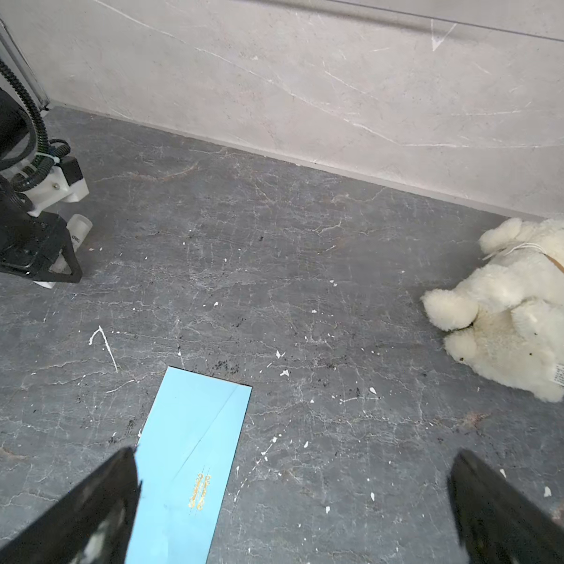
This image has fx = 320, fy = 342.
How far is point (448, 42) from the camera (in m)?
0.406
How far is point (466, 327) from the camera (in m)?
0.397
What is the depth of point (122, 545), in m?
0.084
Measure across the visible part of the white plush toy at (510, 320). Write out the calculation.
Actual size ≈ 20.4 cm
Opposite edges: (493, 380), (540, 223)
Size in pixels = √((540 - 493)² + (380 - 223)²) = 164 px
